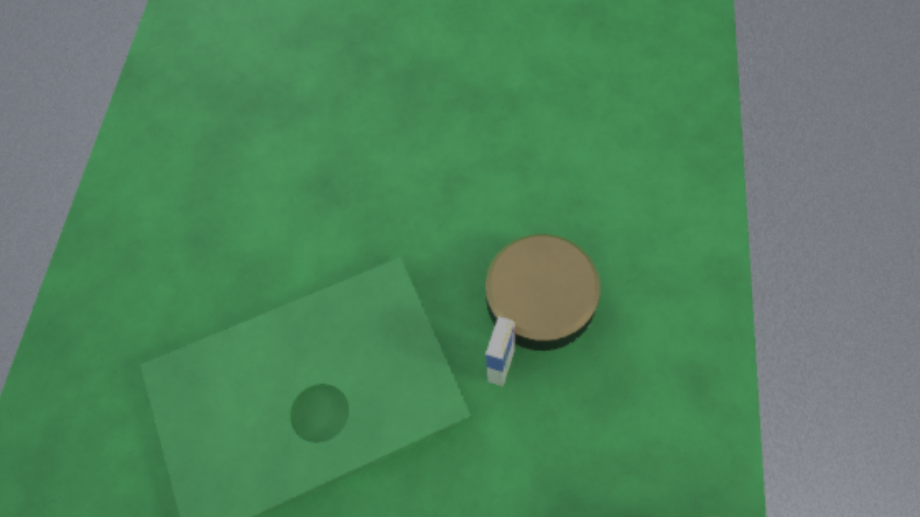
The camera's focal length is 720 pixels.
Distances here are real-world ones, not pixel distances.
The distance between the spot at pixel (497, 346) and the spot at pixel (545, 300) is 6.9 cm.
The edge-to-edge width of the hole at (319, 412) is 4.2 cm.
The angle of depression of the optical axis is 65 deg.
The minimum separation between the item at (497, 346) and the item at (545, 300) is 0.5 cm.
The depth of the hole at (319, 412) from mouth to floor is 1.1 cm.
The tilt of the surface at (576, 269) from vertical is 90 deg.
